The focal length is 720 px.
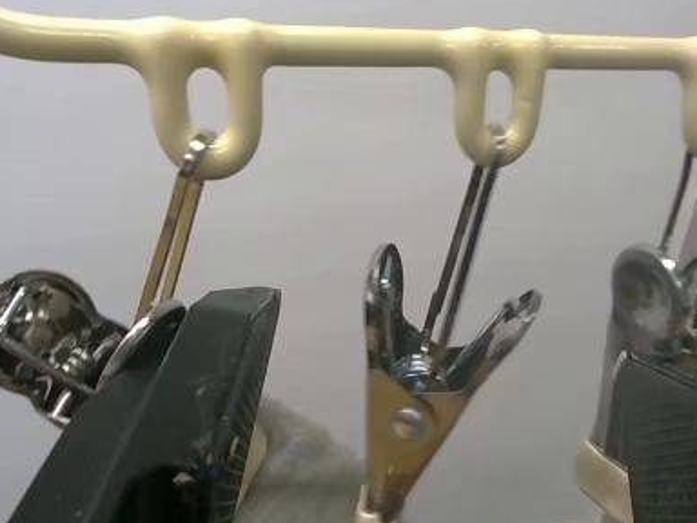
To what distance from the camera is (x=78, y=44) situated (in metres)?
0.141

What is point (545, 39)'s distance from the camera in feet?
0.527

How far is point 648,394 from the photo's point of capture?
0.305ft

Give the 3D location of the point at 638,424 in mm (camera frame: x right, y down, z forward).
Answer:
(41, 23, 95)

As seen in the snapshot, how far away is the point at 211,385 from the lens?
2.86 inches

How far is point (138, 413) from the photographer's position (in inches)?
2.74

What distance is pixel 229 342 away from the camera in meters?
0.079

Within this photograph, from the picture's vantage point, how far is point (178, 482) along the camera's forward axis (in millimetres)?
65

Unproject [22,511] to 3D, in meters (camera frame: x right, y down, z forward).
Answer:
(-0.030, 0.023, 0.066)

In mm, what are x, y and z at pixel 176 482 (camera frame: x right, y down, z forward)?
(-16, 20, 65)

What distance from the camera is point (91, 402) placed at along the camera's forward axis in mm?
72

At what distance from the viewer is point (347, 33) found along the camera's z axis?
15.0cm
